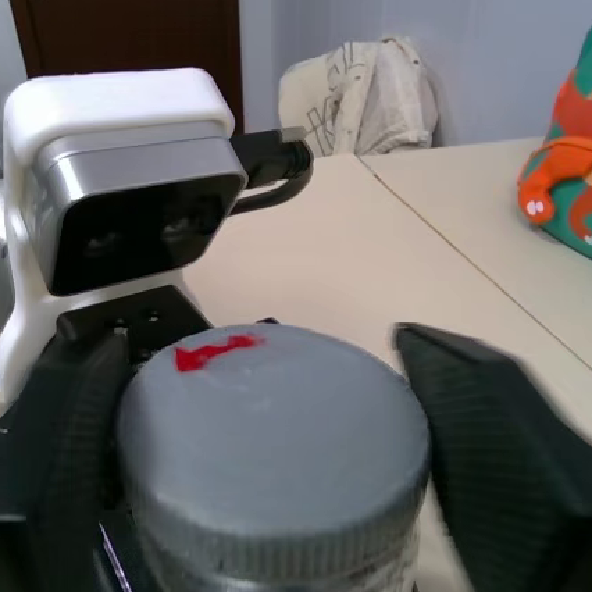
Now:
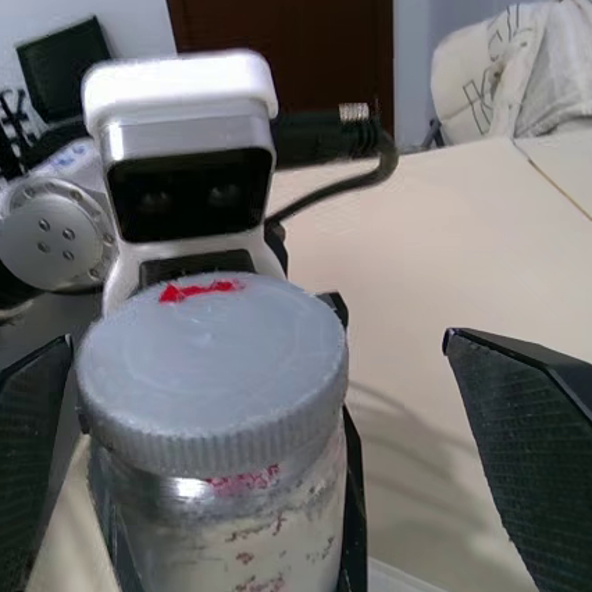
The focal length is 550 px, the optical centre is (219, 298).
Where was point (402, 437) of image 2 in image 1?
hidden
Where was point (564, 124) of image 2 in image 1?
[395, 149]
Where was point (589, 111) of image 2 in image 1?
[415, 139]
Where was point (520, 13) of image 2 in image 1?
[353, 50]
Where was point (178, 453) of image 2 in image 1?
moved
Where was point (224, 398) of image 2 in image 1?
moved
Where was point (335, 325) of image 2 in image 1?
moved
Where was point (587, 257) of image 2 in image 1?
[434, 262]
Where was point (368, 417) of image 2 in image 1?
hidden
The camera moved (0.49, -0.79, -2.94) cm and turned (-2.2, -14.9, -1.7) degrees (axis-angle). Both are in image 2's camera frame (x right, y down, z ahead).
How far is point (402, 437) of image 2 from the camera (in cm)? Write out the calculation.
In image 1: hidden, so can't triangulate
Estimated depth ≈ 32.1 cm
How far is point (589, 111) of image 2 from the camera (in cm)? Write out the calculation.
In image 1: (415, 139)
Lens distortion: too large to triangulate
Estimated depth ≈ 100.1 cm
